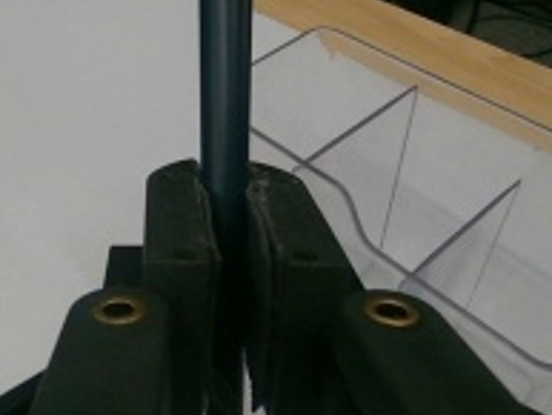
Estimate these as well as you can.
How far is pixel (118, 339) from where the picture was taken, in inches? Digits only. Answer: 2.6
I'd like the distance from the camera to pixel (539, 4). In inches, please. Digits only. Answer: 70.7
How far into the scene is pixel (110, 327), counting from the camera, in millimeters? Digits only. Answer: 68
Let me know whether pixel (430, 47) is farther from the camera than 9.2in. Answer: yes
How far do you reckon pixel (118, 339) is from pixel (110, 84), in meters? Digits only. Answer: 0.338
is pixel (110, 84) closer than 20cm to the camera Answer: no
